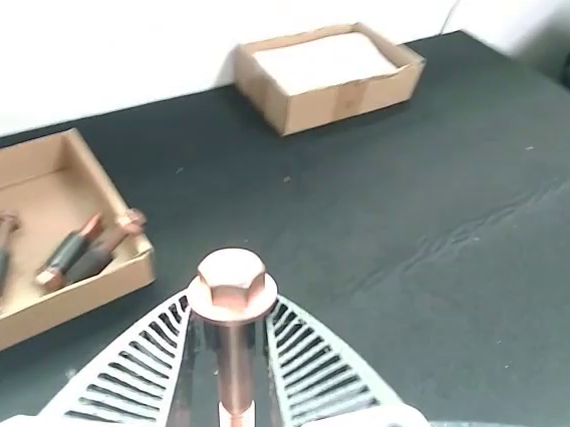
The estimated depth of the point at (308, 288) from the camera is three hundred fifty-five millimetres.
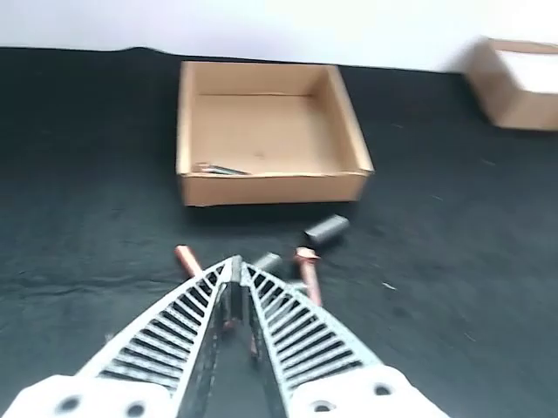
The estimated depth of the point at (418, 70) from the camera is four hundred seventy-two millimetres.
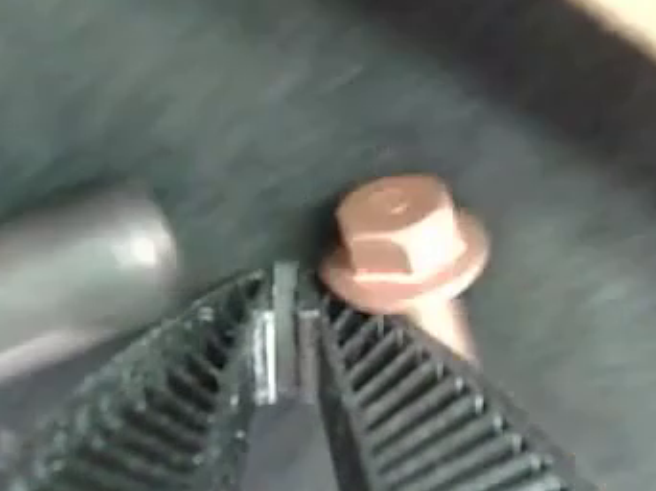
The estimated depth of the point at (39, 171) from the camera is one hundred twelve millimetres.
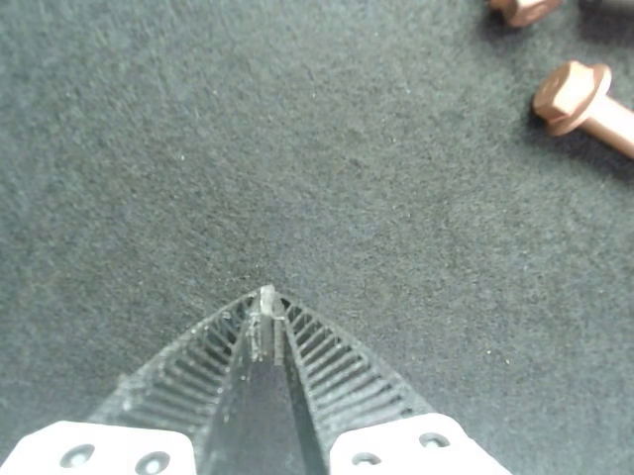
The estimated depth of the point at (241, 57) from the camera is one hundred twenty-five millimetres.
